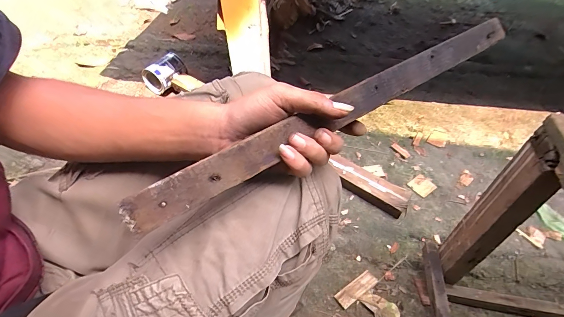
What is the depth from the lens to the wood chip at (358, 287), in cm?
65.0
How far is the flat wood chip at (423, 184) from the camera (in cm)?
84.0
